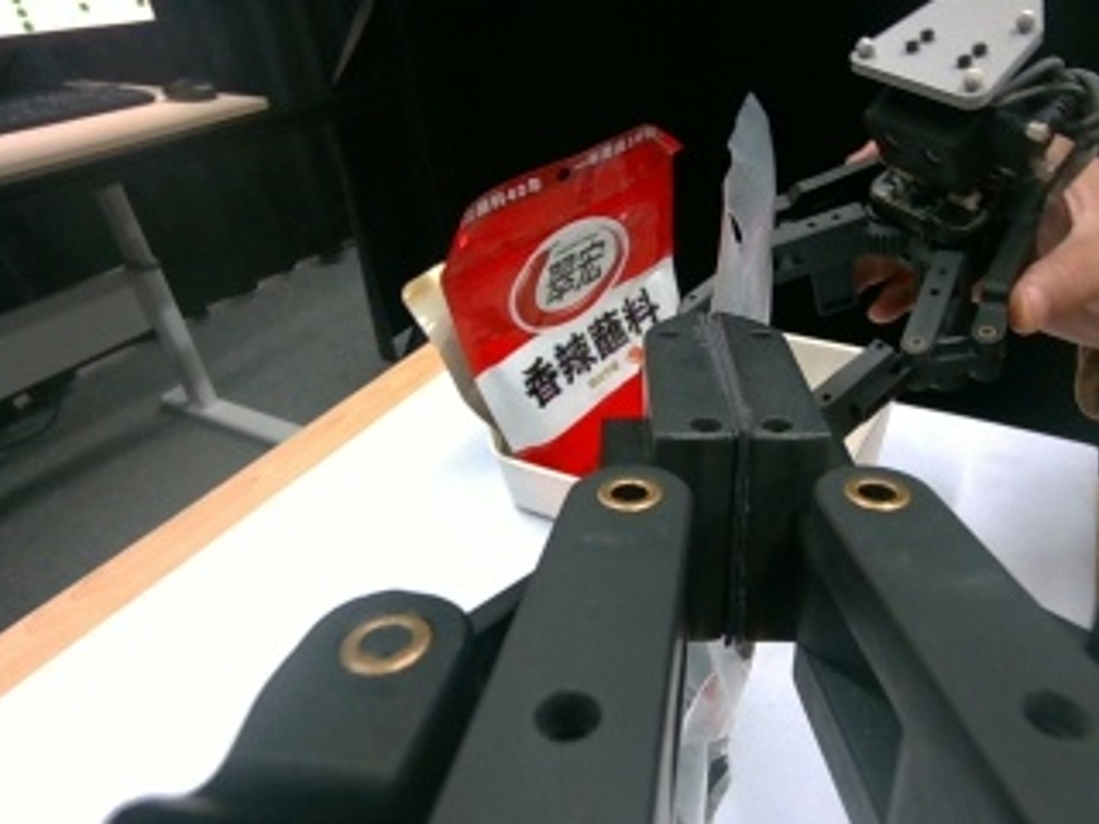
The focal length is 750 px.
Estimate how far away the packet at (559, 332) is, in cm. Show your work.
Real span ≈ 18.0 cm
Opposite edges: (559, 163), (559, 468)
Apparent span = 468 - 163 = 305 px
Depth = focal length * real span / apparent span = 750 * 18.0 / 305 = 44.3 cm
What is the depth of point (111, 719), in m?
0.372
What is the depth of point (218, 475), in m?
1.629
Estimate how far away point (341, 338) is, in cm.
213.8
